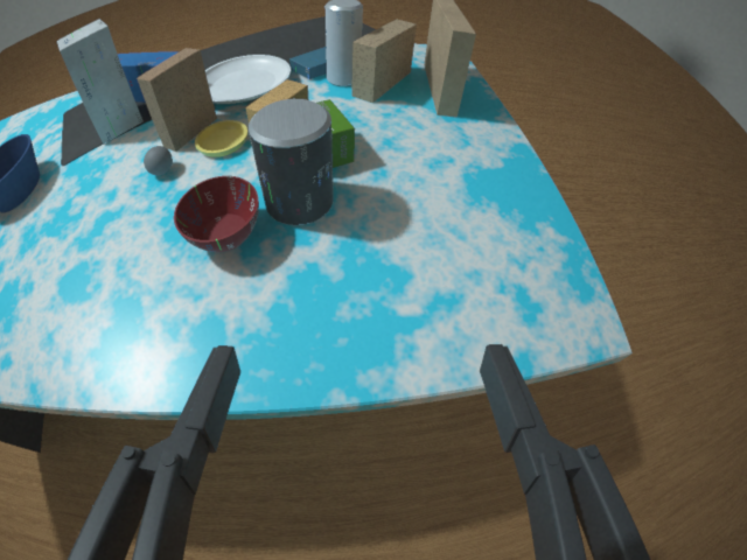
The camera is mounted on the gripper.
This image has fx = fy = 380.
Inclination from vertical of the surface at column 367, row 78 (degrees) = 0
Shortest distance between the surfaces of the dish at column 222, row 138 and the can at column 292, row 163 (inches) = 3
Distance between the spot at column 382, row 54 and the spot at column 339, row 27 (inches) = 3
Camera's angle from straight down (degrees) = 32
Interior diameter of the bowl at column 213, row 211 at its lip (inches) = 3
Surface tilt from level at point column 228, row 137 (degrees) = 1
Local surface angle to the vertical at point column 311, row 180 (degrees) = 0
